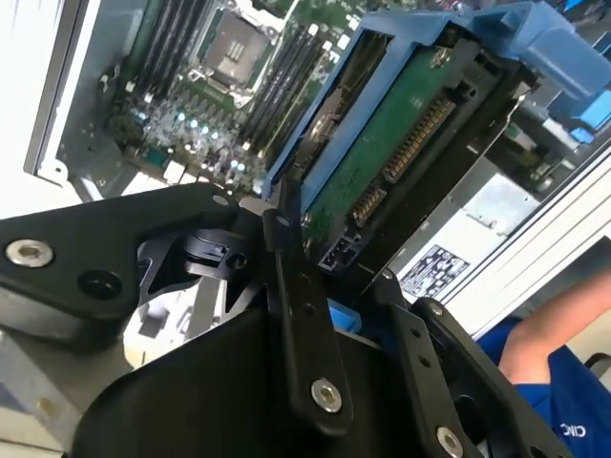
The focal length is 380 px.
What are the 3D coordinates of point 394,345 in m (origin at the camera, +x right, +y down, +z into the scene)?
(0.022, 0.029, 0.091)

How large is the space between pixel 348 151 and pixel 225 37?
1.099ft

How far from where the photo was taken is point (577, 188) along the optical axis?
0.345 meters

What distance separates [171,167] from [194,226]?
38.0cm

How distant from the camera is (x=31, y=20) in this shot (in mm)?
264

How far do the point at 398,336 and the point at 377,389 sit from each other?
0.015 m

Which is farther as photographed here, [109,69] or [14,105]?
[109,69]

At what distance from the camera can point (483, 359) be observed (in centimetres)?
10.2

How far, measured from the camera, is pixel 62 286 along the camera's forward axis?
0.063m

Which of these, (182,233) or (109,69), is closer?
(182,233)

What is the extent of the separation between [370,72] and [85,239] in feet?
0.398

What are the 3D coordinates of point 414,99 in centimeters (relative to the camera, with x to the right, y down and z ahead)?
(3.1, -3.6, 10.7)

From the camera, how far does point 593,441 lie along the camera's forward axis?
0.817m

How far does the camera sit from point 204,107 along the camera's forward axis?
432 millimetres

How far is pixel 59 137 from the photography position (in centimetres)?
31.0

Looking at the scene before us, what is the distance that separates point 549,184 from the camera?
356mm

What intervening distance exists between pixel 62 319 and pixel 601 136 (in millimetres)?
409

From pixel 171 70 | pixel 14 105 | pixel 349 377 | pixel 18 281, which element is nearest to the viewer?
pixel 18 281

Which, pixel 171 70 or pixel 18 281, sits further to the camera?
pixel 171 70

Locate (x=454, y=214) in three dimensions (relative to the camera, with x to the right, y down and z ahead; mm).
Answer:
(143, -12, 356)

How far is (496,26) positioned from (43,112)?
332 millimetres

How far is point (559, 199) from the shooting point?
0.351 meters

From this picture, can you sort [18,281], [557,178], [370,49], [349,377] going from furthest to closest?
[557,178] > [370,49] > [349,377] > [18,281]
